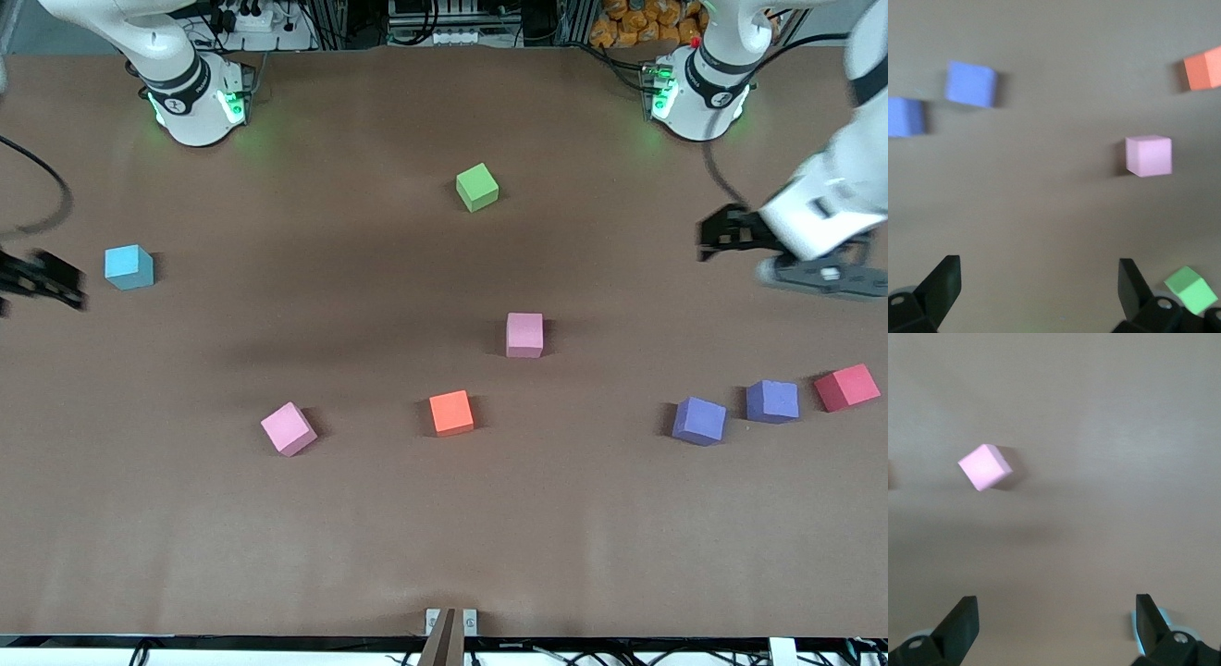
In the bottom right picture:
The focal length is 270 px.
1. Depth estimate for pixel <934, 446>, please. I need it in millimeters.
556
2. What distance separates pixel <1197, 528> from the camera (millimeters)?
511
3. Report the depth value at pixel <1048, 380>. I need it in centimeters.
50.9
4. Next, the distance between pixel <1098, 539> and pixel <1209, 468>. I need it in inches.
10.1
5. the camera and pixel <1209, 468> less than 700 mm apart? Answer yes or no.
yes
